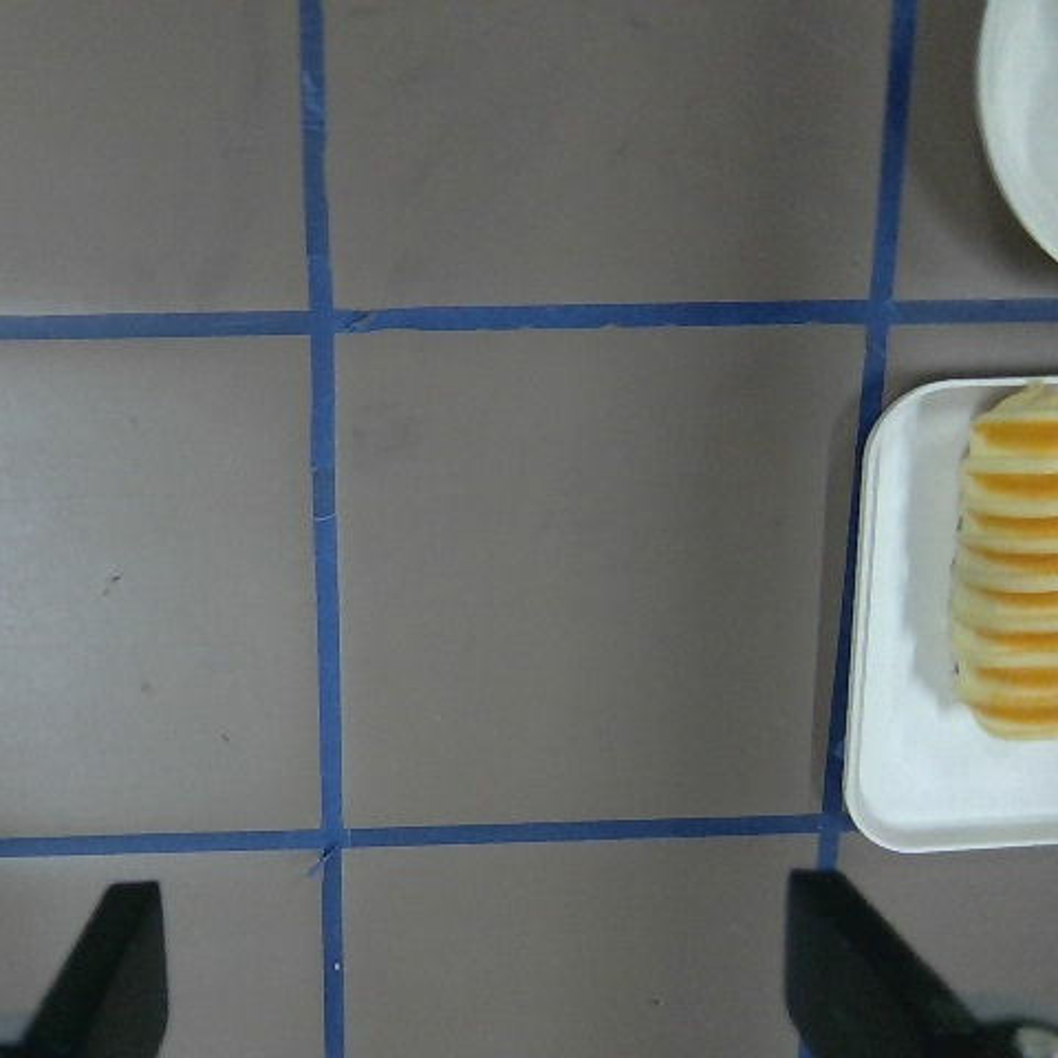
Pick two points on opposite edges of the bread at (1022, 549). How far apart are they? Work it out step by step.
Actual size ≈ 15.2 cm
Opposite edges: (1022, 389), (1022, 737)
Size in pixels = 737 − 389 = 348 px
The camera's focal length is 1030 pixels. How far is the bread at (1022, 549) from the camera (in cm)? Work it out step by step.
Distance = focal length × actual size / size in pixels = 1030 × 15.2 / 348 = 45.0 cm
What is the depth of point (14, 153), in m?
0.414
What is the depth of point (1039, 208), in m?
0.420
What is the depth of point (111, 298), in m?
0.428
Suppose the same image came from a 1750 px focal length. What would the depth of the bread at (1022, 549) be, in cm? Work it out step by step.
Distance = focal length × actual size / size in pixels = 1750 × 15.2 / 348 = 76.4 cm
